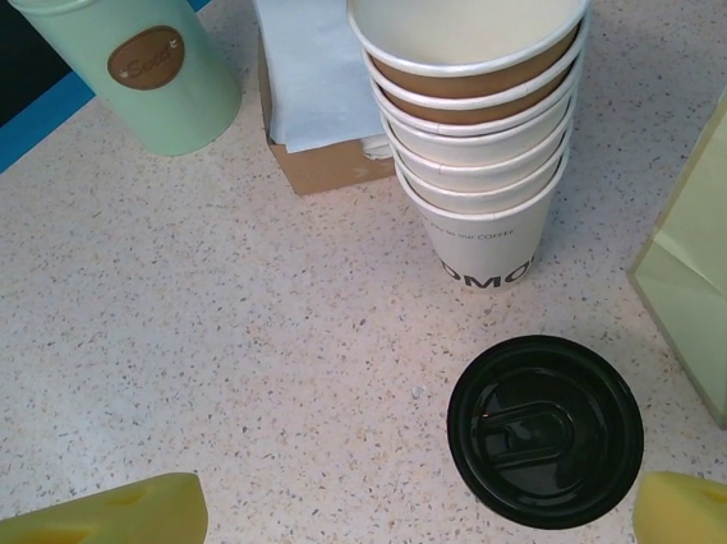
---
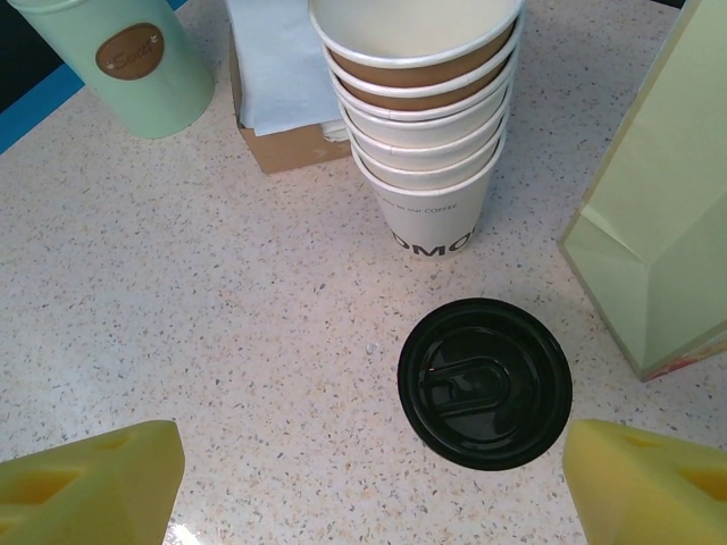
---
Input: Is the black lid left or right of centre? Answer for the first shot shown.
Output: Right
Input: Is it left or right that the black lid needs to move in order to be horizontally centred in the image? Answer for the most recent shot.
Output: Left
